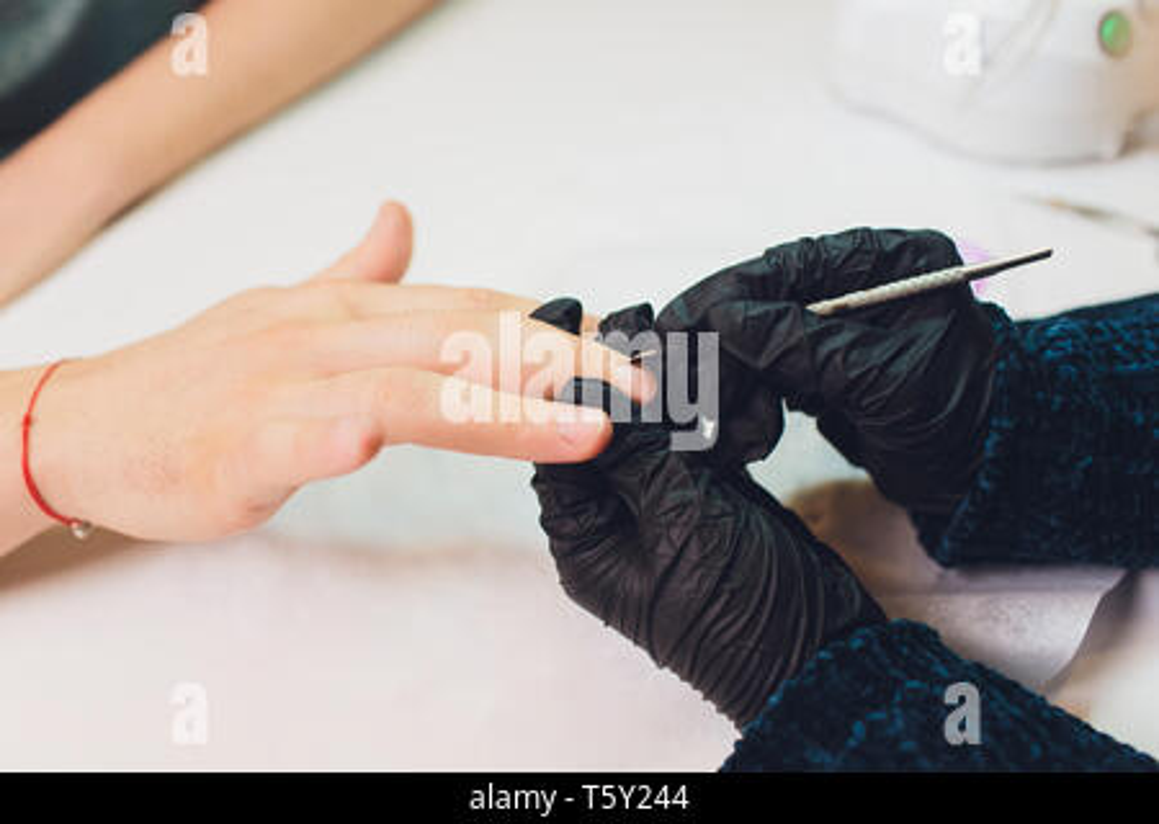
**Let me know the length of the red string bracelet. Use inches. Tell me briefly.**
About 2.4 inches.

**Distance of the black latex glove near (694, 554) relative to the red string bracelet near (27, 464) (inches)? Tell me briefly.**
Approximately 9.7 inches.

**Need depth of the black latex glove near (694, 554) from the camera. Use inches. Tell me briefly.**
I'd say 19.6 inches.

